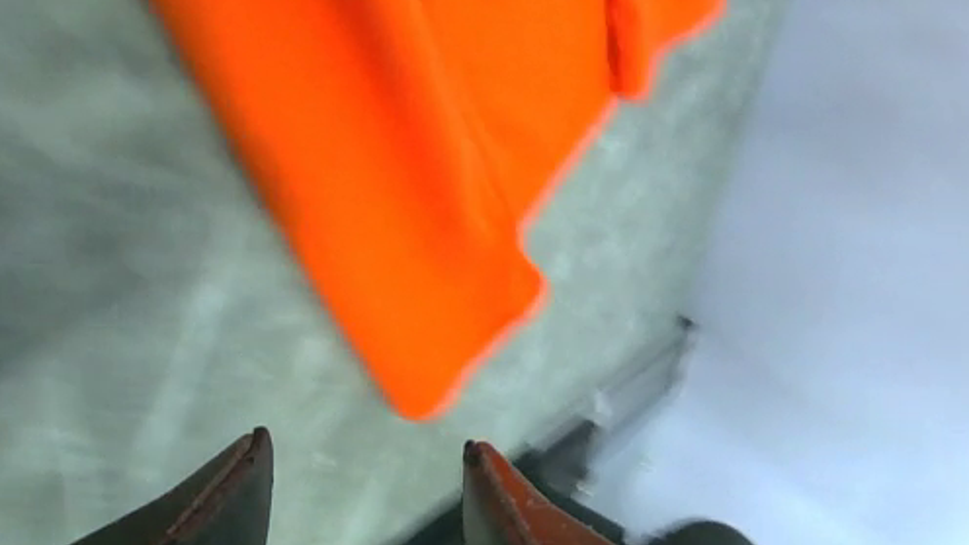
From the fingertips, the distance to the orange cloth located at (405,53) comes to 124 mm.
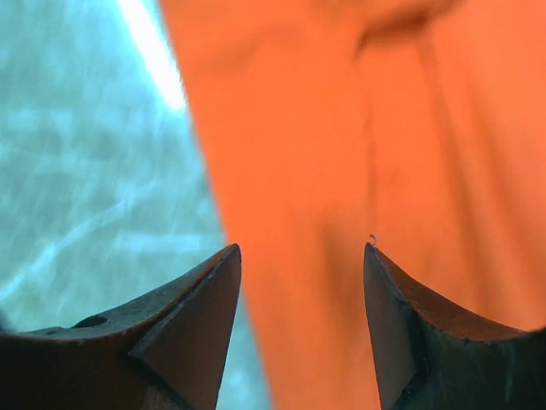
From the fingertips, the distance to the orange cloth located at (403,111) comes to 130 mm.
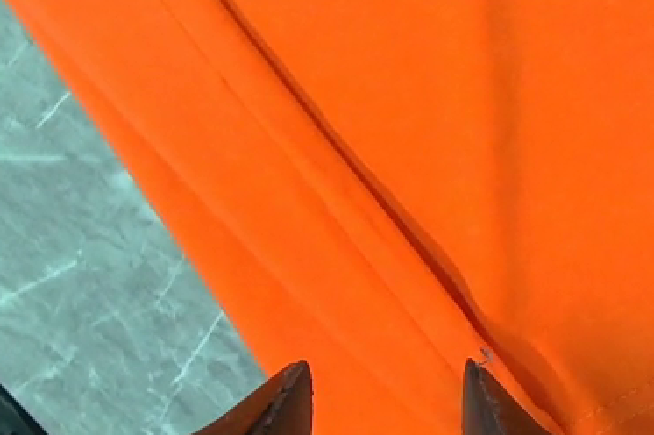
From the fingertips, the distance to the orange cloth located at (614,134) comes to 89 mm.
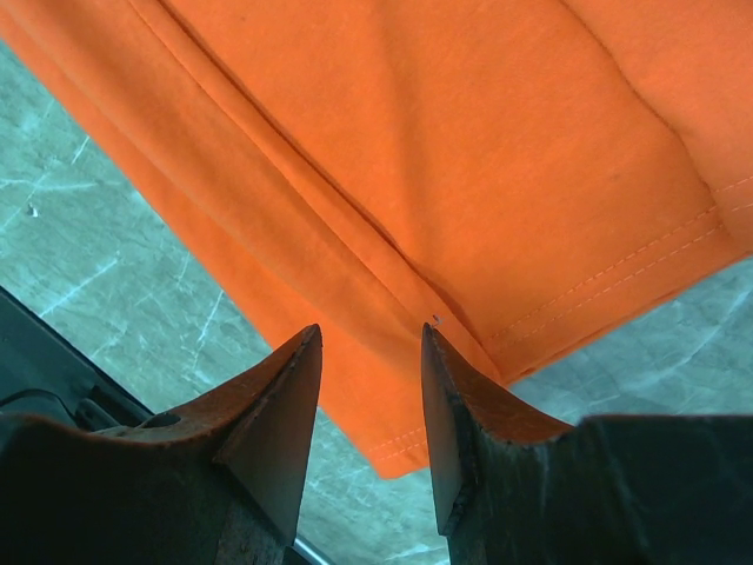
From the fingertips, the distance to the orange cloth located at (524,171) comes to 75 mm.
